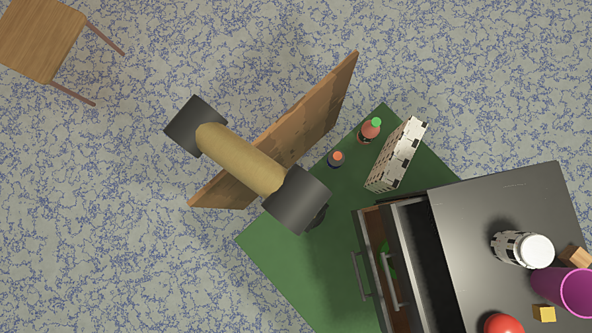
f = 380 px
camera depth of the jar located at (522, 248): 2.2 ft
distance the jar located at (522, 248) to the bottle located at (369, 131): 2.1 ft
the cup located at (571, 289) distance from the block located at (575, 257): 0.2 ft
range pixel (23, 148) to pixel (371, 172): 7.5 ft
est. distance pixel (164, 30) to pixel (332, 162): 5.9 ft
the block located at (575, 257) z-depth: 2.4 ft
distance between pixel (7, 203) and pixel (81, 118): 2.3 ft
